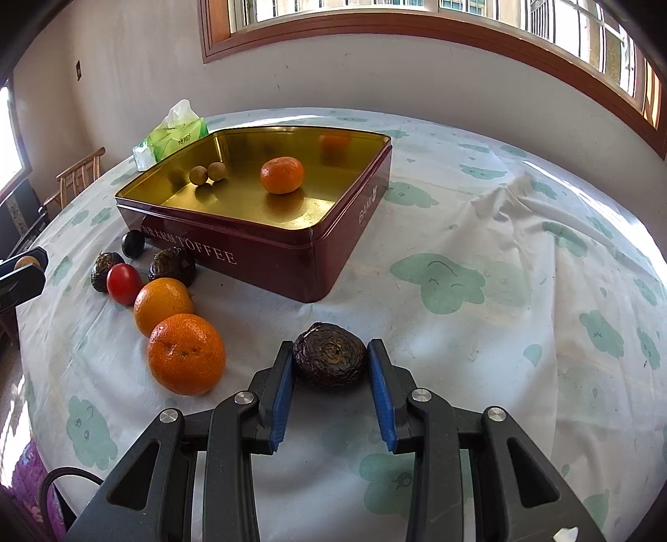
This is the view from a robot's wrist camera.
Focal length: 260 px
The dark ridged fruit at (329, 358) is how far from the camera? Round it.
4 inches

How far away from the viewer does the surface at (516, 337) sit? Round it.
5 inches

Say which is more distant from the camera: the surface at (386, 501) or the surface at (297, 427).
the surface at (297, 427)

